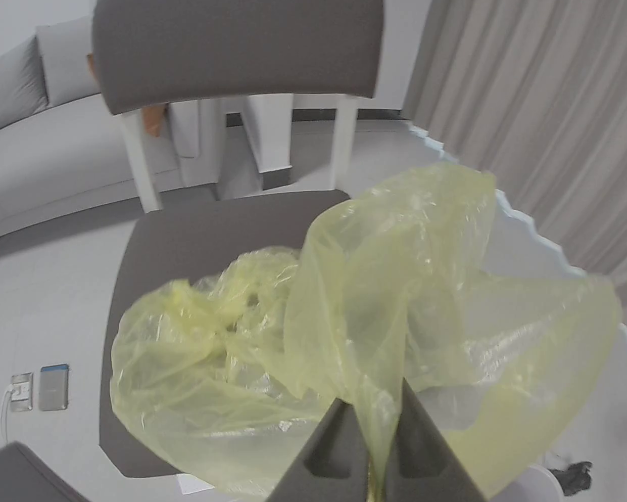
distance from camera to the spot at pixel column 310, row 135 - 158.7 cm
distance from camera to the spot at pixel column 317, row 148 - 147.9 cm
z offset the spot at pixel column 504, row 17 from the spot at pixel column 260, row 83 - 51.6 cm
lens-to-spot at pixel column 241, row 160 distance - 133.5 cm
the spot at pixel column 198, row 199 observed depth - 110.2 cm
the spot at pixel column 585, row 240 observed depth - 82.3 cm
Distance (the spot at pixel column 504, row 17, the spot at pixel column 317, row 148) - 133.1 cm
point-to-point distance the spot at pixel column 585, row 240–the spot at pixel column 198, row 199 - 180.3 cm
